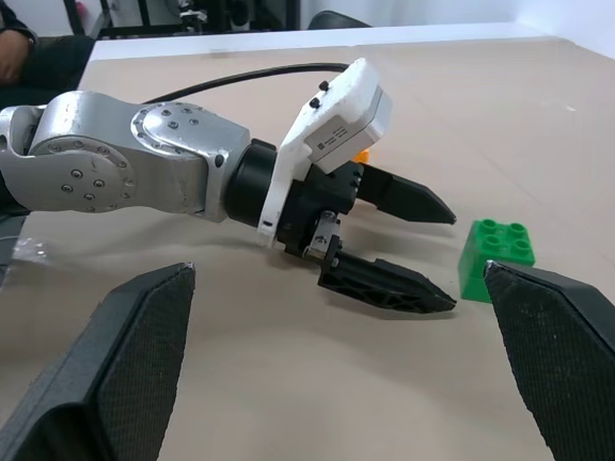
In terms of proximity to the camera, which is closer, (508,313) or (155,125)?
(508,313)

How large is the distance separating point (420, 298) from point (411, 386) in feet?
0.161

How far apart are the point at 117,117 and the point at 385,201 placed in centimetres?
17.2

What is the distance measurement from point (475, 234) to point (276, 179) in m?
0.118

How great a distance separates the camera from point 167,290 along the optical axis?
0.082 meters

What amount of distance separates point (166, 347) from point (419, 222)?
23.8cm

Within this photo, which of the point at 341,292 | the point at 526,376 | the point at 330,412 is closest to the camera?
the point at 526,376

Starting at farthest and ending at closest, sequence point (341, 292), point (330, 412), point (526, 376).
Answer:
point (341, 292) → point (330, 412) → point (526, 376)

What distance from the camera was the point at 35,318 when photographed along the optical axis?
233mm

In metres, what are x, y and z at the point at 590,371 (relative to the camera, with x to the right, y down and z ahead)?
(0.045, 0.022, 0.067)

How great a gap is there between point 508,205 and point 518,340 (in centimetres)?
26.6

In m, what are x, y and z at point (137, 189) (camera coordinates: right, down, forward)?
(-0.093, -0.022, 0.229)

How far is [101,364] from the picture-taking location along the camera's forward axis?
60mm

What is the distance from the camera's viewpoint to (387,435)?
184mm

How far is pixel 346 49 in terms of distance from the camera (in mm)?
695

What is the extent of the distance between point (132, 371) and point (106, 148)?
175mm

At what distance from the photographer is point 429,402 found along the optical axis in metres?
0.196

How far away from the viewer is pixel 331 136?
20.4cm

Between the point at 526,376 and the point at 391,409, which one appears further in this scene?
the point at 391,409

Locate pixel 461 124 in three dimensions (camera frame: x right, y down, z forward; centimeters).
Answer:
(16.3, -11.2, 44.6)

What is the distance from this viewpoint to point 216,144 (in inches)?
8.95

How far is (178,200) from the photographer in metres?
0.233

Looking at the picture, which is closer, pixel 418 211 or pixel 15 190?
pixel 15 190
